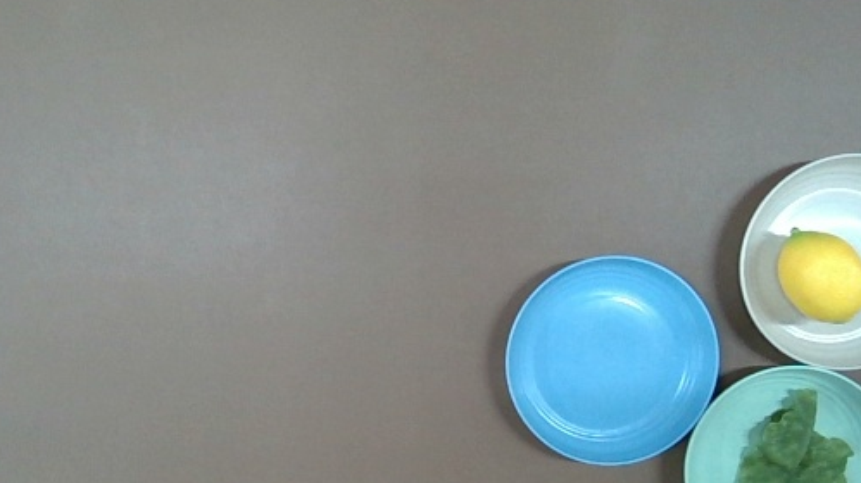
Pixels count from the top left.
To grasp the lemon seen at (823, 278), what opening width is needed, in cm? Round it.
8 centimetres
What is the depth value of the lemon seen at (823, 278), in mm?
573 millimetres
